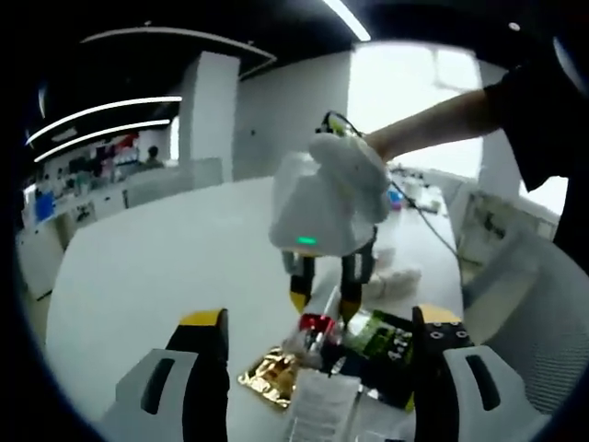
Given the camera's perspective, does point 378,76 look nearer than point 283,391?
No

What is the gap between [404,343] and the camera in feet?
0.59

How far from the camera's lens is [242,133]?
114.51 inches

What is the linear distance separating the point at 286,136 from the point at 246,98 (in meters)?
1.17

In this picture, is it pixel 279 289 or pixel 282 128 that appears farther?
pixel 282 128

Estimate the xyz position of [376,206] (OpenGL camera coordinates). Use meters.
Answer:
(0.034, 0.011, -0.102)

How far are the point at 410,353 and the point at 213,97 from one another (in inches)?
116.73

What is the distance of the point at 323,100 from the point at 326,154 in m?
2.67

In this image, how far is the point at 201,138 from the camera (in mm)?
2066

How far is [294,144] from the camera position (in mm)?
2588

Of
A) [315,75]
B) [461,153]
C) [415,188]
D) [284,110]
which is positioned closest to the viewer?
[415,188]

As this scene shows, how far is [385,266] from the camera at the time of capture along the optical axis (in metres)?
0.35

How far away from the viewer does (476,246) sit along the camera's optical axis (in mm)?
1537

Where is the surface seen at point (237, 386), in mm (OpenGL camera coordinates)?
(-74, -154, -132)

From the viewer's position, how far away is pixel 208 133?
6.992ft

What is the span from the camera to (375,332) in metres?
0.20

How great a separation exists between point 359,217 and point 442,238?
0.51m

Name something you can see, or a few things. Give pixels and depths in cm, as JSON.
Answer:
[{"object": "bottle", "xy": [316, 318], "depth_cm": 18.7}]
